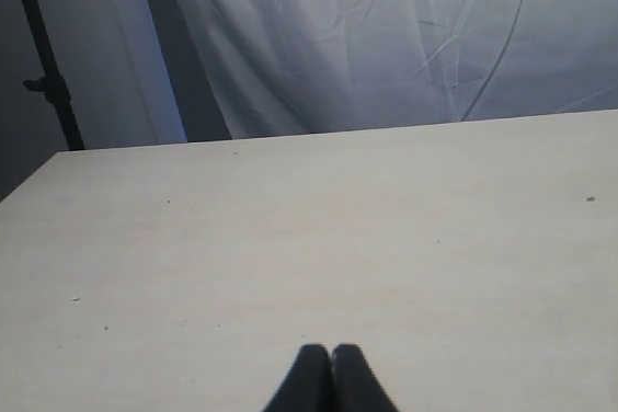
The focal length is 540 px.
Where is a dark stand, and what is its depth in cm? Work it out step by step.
Location: (46, 71)
Edge pixels: (23, 85), (59, 72)
Span in pixels = √((59 − 23)² + (85 − 72)²) = 38 px
Physical span ≈ 5.3 cm
Depth = focal length × physical span ÷ span in pixels = 540 × 5.3 ÷ 38 = 75.3 cm
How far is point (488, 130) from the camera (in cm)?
63.1
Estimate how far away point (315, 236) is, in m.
0.485
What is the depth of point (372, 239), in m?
0.470
